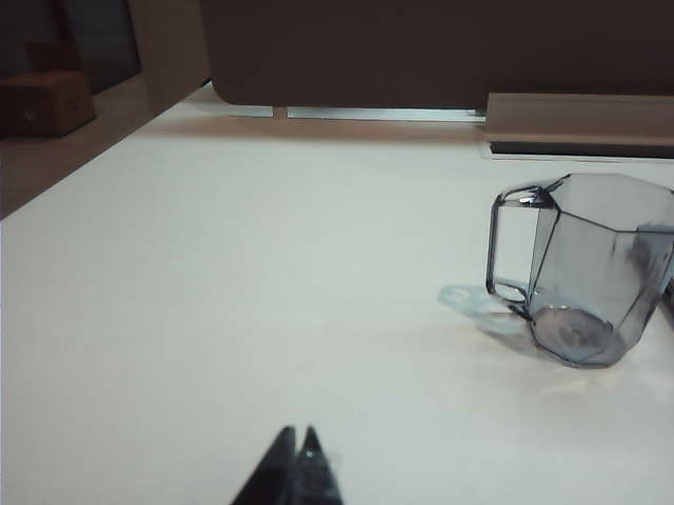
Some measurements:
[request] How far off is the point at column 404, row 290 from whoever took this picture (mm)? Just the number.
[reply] 378
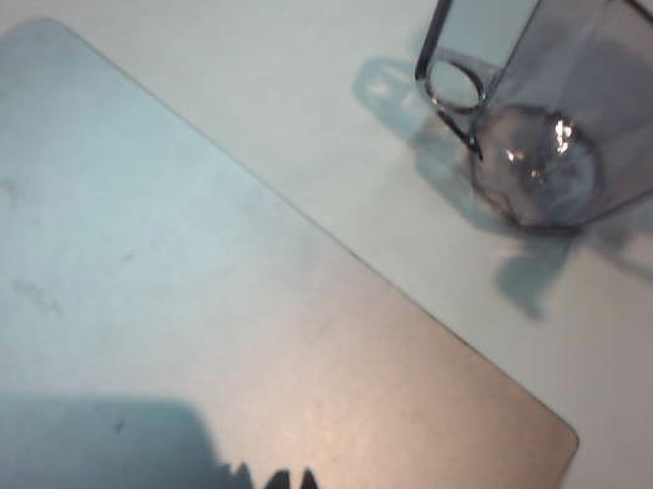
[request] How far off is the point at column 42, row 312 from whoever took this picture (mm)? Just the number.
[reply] 160
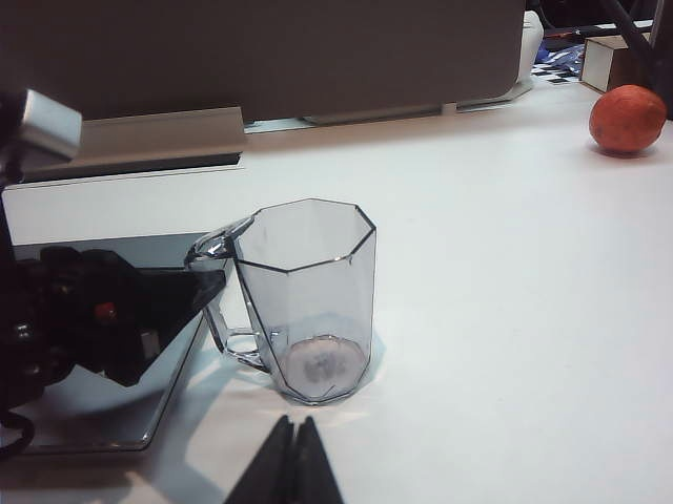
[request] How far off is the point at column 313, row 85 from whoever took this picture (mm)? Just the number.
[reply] 721
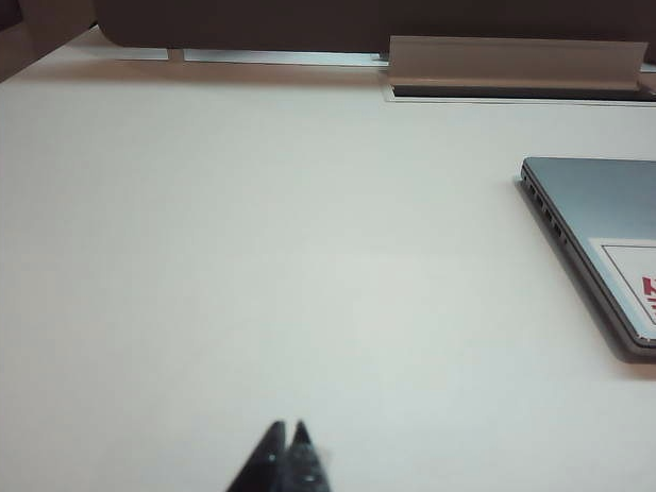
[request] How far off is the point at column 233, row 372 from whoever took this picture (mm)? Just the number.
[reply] 267
